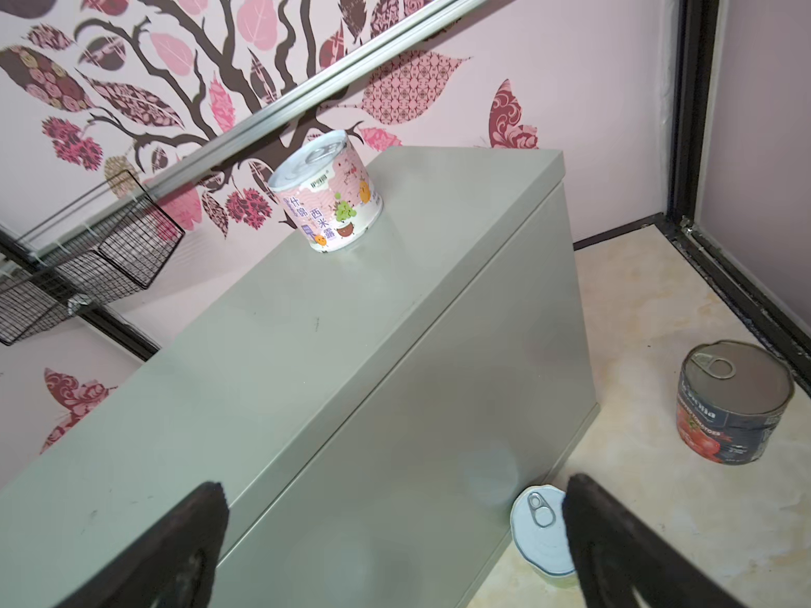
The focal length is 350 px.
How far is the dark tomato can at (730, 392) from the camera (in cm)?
34.4
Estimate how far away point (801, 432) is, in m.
0.355
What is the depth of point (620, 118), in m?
0.558
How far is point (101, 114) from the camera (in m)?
0.561
